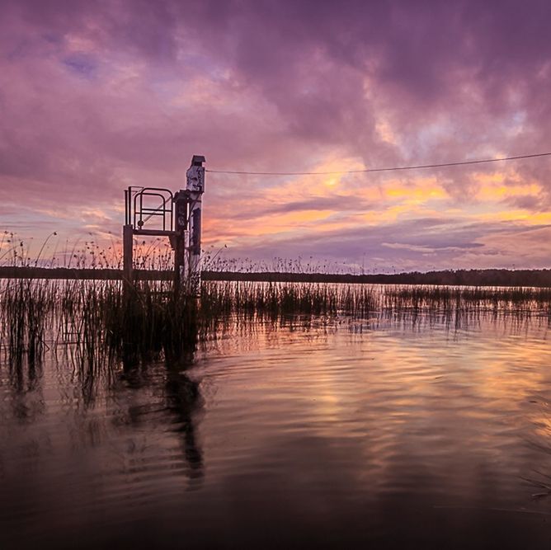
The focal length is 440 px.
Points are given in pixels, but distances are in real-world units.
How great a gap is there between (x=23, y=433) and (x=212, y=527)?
95.1 inches

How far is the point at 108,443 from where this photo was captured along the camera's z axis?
3.66 metres

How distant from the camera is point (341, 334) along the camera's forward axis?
436 inches

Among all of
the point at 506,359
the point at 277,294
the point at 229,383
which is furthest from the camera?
the point at 277,294

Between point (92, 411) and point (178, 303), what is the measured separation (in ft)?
13.8

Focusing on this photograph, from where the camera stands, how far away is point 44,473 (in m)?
3.07

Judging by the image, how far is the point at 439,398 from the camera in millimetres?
4992

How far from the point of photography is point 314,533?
2.31m

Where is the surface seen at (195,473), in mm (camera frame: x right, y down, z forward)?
(-555, 1372, 3062)

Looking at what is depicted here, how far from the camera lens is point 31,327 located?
24.9 ft

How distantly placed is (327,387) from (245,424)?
67.1 inches

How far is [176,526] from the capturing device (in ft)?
7.86

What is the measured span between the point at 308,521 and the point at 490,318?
15181 millimetres

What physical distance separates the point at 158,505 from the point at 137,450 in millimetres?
950

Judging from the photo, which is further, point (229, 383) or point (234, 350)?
point (234, 350)

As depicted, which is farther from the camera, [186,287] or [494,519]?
[186,287]

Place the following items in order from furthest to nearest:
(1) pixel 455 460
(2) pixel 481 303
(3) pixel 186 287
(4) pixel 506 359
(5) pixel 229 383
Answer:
(2) pixel 481 303
(3) pixel 186 287
(4) pixel 506 359
(5) pixel 229 383
(1) pixel 455 460

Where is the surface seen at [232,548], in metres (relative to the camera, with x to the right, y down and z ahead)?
(-0.21, 1.36, 2.20)

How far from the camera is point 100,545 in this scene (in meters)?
2.23

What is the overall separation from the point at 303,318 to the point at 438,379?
912 centimetres

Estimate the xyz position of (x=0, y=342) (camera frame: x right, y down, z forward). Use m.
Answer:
(-5.35, 1.32, 8.62)

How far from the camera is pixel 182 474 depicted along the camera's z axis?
305 cm
